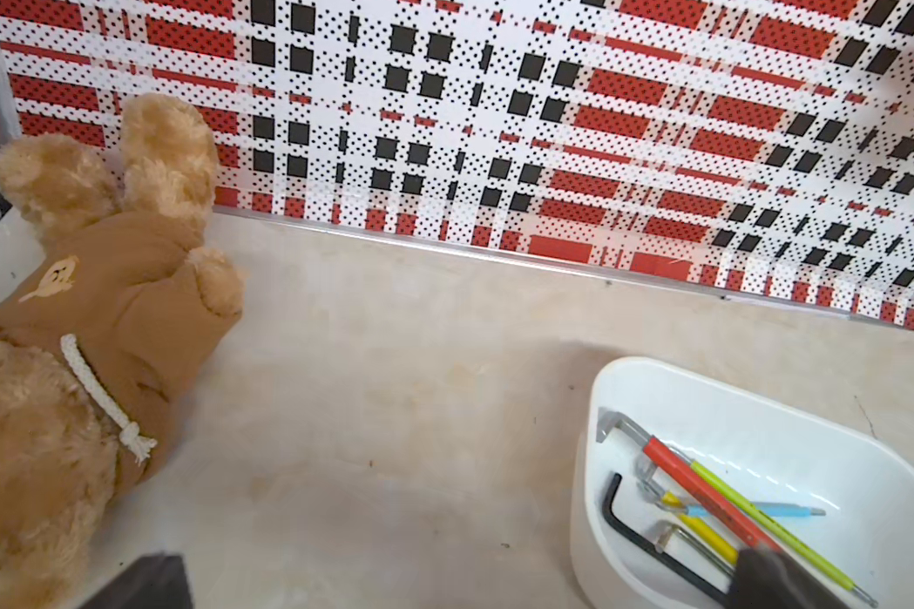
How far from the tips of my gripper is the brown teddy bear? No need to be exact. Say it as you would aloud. Twenty-seven centimetres
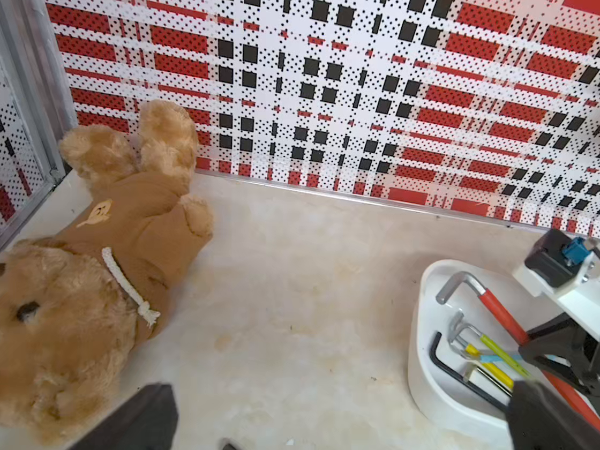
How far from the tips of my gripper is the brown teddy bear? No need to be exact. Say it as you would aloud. Twenty-seven centimetres
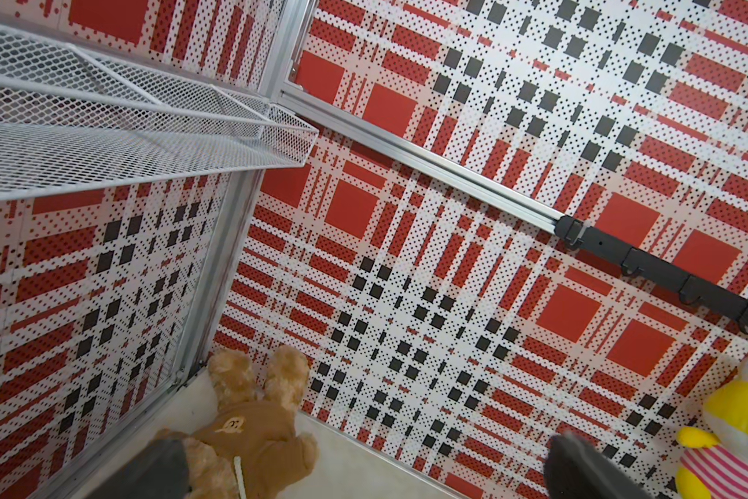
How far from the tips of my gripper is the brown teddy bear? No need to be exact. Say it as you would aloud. Forty-one centimetres
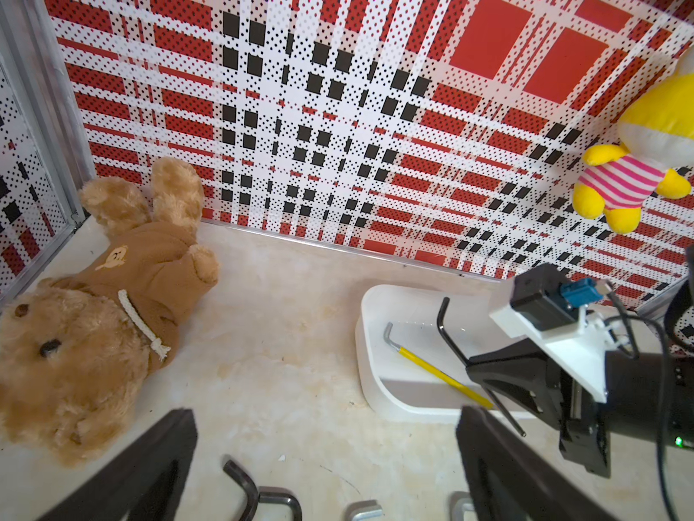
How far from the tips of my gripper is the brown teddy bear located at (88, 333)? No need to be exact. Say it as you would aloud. Twenty-five centimetres
